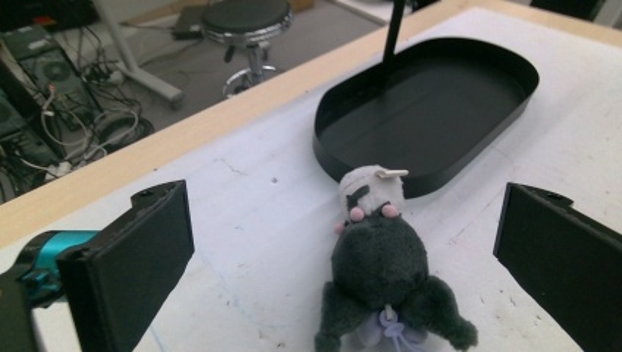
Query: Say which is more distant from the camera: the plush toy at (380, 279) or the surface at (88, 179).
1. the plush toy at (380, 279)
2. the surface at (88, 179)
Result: 2. the surface at (88, 179)
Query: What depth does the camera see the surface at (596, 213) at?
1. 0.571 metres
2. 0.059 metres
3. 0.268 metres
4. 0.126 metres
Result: 3. 0.268 metres
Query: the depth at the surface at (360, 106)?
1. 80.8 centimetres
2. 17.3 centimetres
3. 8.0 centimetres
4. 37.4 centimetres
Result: 4. 37.4 centimetres
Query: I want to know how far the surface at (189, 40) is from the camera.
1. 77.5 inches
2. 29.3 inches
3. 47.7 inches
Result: 1. 77.5 inches
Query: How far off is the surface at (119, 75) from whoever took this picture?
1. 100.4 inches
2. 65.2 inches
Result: 2. 65.2 inches
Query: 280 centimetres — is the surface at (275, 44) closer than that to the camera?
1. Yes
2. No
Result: 1. Yes
